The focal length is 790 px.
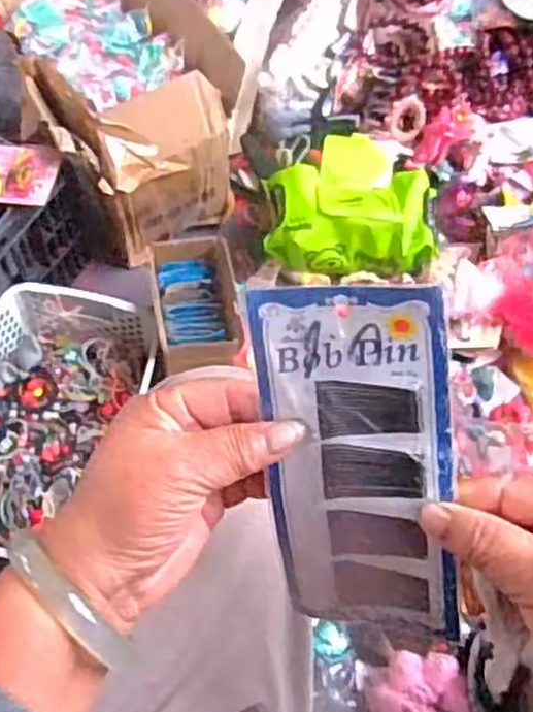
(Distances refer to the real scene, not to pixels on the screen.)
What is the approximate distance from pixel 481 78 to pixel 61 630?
96.9cm

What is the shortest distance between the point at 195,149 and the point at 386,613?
634mm

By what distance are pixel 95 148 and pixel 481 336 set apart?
47.4 cm

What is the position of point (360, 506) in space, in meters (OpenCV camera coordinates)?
(0.039, 0.065, 0.348)

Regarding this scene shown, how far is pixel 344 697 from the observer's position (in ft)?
2.621

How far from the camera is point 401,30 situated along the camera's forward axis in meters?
1.070

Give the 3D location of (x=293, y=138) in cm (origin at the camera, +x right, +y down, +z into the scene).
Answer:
(3.3, -29.6, 107.4)

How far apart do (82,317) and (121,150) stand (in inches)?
8.09

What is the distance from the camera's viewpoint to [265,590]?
1.418 feet

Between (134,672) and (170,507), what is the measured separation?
12.4cm

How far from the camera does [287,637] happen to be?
46.0 cm

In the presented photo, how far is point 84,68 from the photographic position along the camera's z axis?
900 millimetres

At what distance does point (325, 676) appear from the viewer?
2.631 ft

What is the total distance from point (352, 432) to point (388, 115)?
0.816 m

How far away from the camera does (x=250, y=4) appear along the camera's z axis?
3.921ft

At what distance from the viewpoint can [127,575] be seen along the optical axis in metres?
0.323

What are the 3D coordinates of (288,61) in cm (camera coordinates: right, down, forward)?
(2.6, -40.3, 107.5)

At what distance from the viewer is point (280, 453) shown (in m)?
0.342
